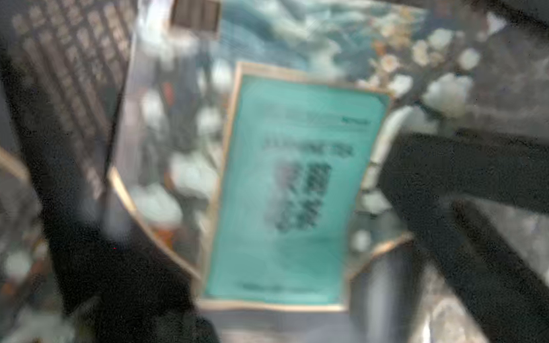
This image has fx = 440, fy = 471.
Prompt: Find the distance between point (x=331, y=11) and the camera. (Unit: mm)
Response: 94mm

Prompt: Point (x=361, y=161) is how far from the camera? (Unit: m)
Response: 0.106m

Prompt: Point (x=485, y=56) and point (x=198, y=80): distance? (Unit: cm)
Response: 8.4cm

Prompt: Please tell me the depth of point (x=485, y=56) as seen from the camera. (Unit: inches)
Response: 5.1in

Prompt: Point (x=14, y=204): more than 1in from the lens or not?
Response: yes

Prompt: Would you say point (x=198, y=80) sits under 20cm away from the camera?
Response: yes

